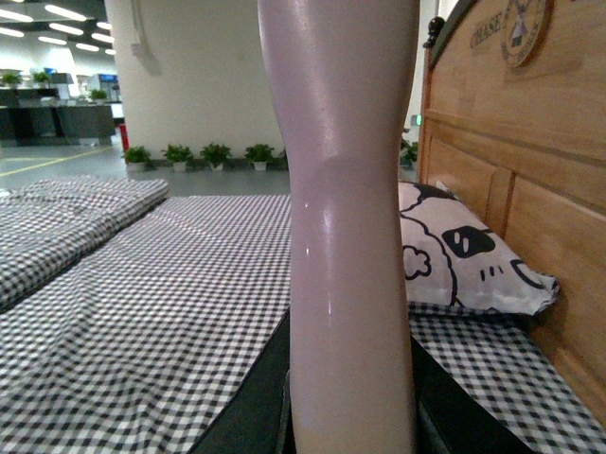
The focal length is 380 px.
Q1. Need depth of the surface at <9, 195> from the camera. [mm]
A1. 1376mm

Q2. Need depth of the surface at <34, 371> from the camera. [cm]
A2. 59.4cm

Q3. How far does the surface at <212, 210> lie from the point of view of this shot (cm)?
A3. 144.6cm

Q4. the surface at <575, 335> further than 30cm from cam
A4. yes

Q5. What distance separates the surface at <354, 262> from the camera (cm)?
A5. 7.3cm

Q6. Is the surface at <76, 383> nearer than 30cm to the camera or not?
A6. no

